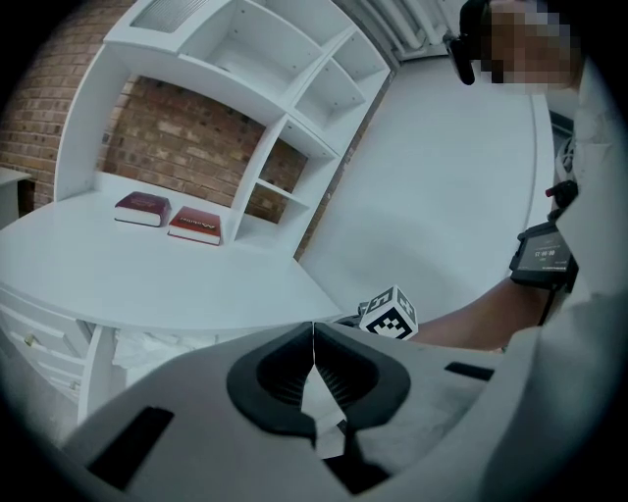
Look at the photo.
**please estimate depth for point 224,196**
approximately 66.8 centimeters

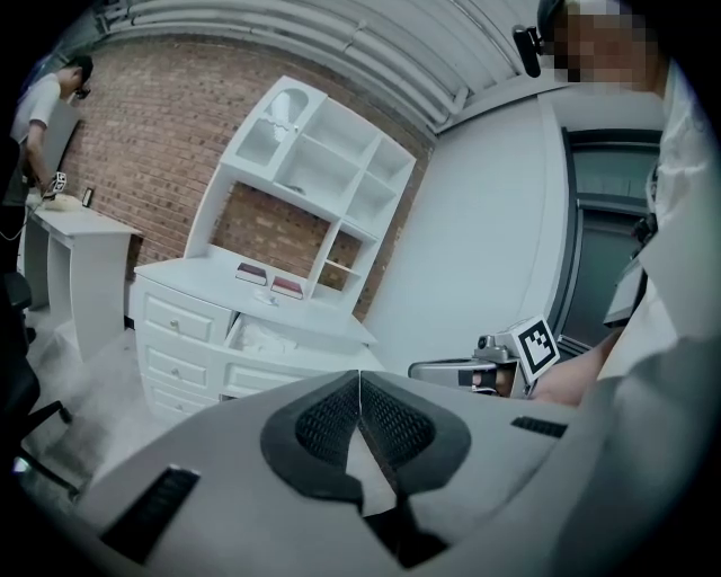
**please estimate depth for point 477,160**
approximately 93.8 centimeters

